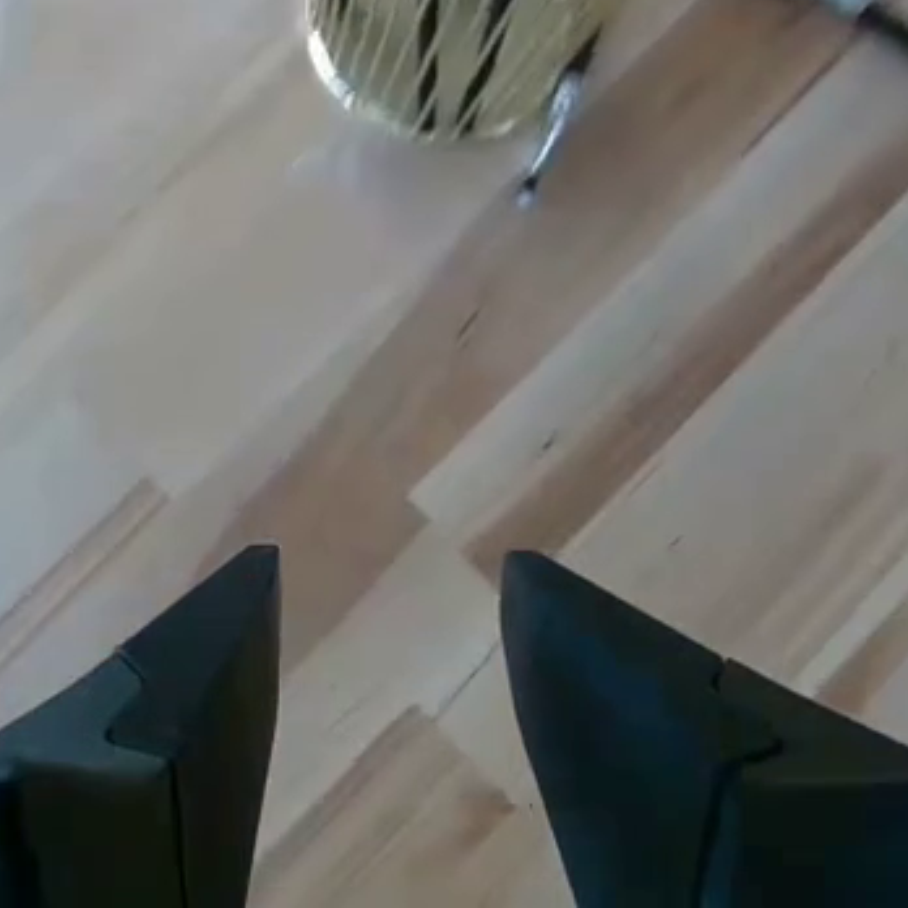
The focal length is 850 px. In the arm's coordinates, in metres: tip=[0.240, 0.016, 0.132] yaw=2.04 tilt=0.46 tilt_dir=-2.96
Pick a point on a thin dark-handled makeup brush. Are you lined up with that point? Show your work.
Thin dark-handled makeup brush: pixel (901, 30)
Going straight down, the gripper lands at: (303, 558)
Error right in the picture ≈ 0.182 m
Error up in the picture ≈ 0.160 m
Picture right, in the arm's axes = (cos(yaw), sin(yaw)) = (cos(2.04), sin(2.04)) = (-0.452, 0.892)
Picture up, in the arm's axes = (-sin(yaw), cos(yaw)) = (-0.892, -0.452)
Move = error right × picture right + error up × picture up = 0.182 × (-0.452, 0.892) + 0.160 × (-0.892, -0.452) = (-0.225, 0.090) m
Goal = tip + move = (0.240, 0.016) + (-0.225, 0.090) = (0.015, 0.106) m
Distance to move = √((-0.225)² + 0.090²) = 0.242 m
Lined up (within 0.02 m)? 0.242 ≥ 0.02, so no
